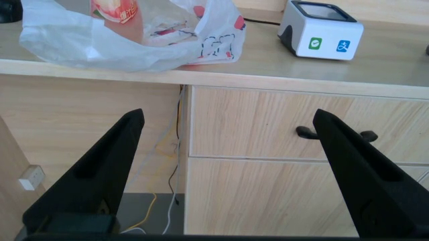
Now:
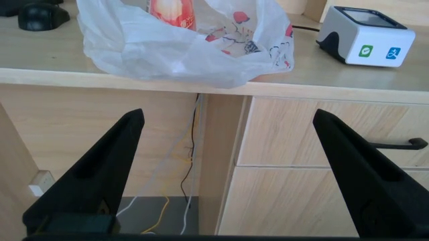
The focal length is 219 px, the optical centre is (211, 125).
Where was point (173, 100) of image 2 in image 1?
[156, 97]
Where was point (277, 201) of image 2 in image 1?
[238, 193]
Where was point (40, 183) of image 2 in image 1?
[30, 177]
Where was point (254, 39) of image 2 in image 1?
[196, 31]
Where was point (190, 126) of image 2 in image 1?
[174, 122]
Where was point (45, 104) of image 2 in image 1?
[33, 99]
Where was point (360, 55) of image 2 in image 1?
[310, 47]
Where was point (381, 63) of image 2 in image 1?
[332, 56]
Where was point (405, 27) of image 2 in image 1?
[355, 20]
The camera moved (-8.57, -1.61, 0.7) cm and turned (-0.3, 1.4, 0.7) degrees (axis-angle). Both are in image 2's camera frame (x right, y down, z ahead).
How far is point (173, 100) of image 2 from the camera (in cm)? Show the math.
Same point in image 1: (156, 97)
Lens distortion: small
Corrected for the turn = (156, 97) rotated by (0.3, -1.4, -0.7) degrees = (150, 96)
Parallax in x = 150 − 173 = -23 px
Pixels from centre = 150 − 211 = -61 px
Depth = (focal length × move right − pixels from centre × move ahead) / parallax = (219 × (-8.57) − (-61) × 0.7) / (-23) = (-1876.83 − (-42.7)) / (-23) = -1834.13 / (-23) = 79.7 cm
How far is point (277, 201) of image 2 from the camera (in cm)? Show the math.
Same point in image 1: (238, 193)
Lens distortion: small
Corrected for the turn = (238, 193) rotated by (0.3, -1.4, -0.7) degrees = (233, 191)
Parallax in x = 233 − 277 = -44 px
Pixels from centre = 233 − 211 = 22 px
Depth = (focal length × move right − pixels from centre × move ahead) / parallax = (219 × (-8.57) − 22 × 0.7) / (-44) = (-1876.83 − 15.4) / (-44) = -1892.23 / (-44) = 43.0 cm
